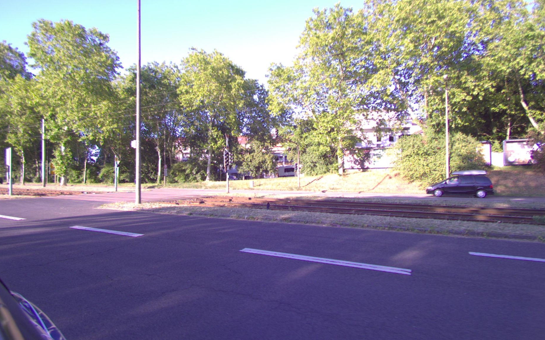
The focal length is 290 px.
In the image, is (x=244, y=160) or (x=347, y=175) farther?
(x=244, y=160)

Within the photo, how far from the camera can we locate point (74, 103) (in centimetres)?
3343

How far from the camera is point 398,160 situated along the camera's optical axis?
3156cm

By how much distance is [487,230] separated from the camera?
710cm

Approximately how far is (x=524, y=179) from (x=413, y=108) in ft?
47.0

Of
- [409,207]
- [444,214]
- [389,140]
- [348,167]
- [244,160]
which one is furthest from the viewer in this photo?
[389,140]

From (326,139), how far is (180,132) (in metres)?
40.2

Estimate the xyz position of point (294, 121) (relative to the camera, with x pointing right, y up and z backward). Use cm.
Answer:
(366, 792, -4892)

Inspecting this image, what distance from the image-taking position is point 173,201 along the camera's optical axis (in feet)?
57.9

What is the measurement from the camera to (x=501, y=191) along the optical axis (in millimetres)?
21826

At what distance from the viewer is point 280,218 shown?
9.43 metres

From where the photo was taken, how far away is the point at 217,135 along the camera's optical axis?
43.9 meters

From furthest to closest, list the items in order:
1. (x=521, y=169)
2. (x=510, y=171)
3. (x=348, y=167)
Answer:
1. (x=348, y=167)
2. (x=521, y=169)
3. (x=510, y=171)

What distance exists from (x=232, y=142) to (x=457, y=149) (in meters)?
33.7

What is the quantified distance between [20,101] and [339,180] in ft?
131

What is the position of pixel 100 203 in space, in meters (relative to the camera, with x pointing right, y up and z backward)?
(-9.45, -1.81, -16.09)

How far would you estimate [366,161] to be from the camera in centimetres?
4047

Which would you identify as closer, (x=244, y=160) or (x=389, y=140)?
(x=244, y=160)

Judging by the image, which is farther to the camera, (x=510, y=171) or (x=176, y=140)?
(x=176, y=140)

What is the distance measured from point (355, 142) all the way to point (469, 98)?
44.8 feet

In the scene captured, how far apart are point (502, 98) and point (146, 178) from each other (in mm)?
57269

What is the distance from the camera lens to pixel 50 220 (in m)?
10.00

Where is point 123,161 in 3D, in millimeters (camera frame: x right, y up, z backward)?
(-33737, 1946, -66462)
